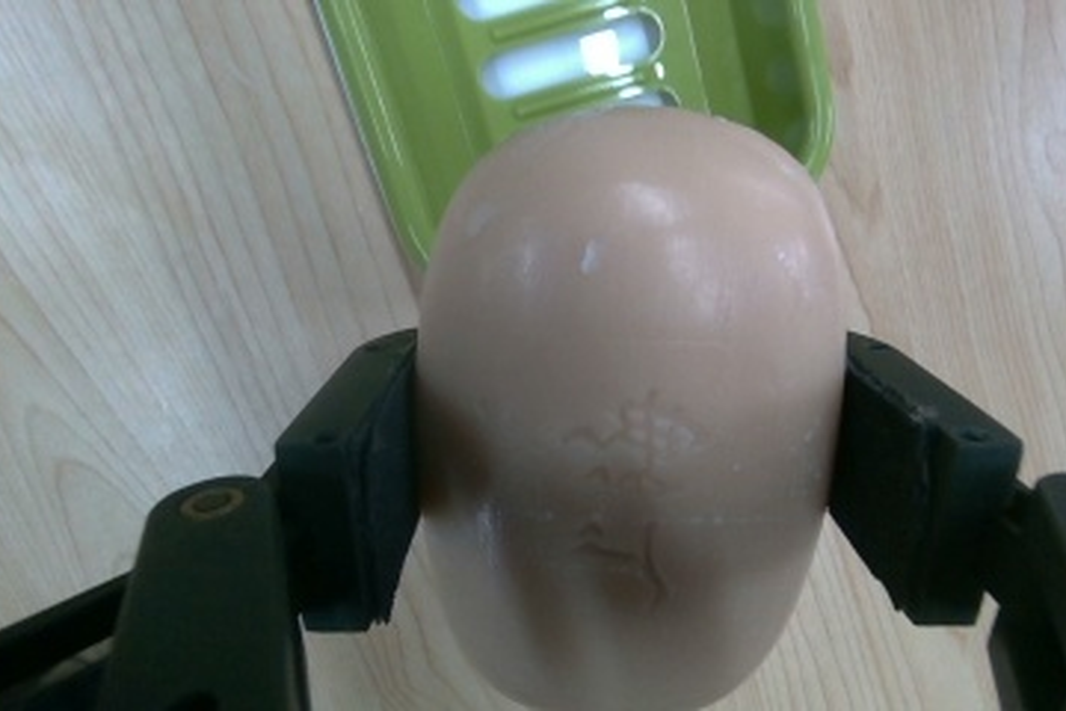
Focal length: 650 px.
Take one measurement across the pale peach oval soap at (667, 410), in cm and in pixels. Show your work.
Real span ≈ 5.5 cm
Edge pixels: (418, 410), (836, 410)
Span in the image = 836 − 418 = 418 px
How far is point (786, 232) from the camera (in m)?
0.075
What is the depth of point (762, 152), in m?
0.078
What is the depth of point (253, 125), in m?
0.152
